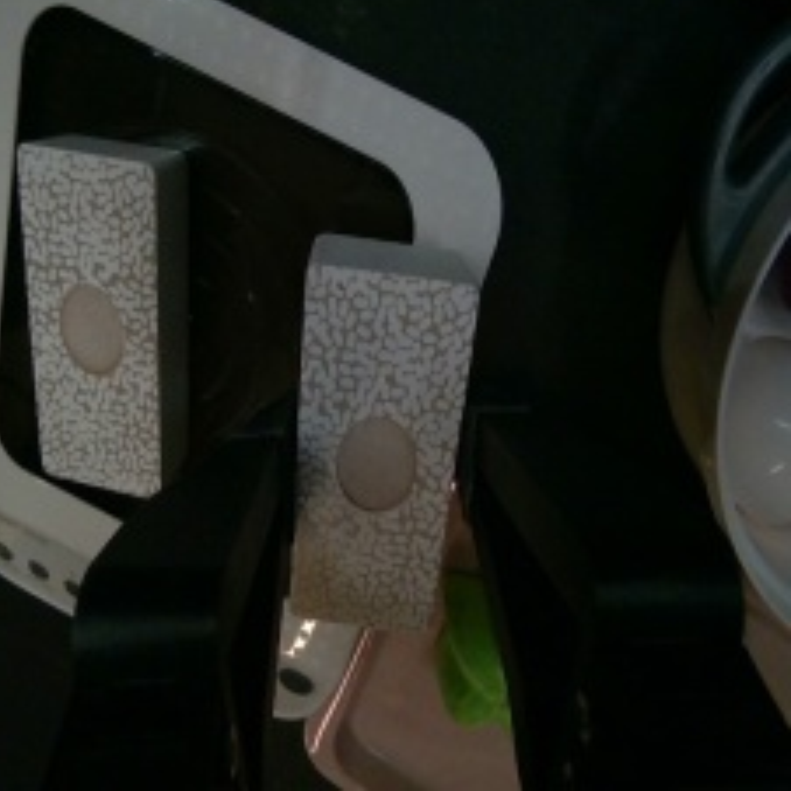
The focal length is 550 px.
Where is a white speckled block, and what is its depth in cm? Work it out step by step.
Pixel: (379, 439)
Endpoints: (299, 424), (451, 443)
Size in the image = √((451 - 299)² + (443 - 424)²) = 153 px
Real size ≈ 3.5 cm
Distance = focal length · real size / size in the image = 550 · 3.5 / 153 = 12.6 cm
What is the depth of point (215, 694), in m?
0.07
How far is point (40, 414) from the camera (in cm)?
15.0
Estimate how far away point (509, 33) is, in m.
0.16
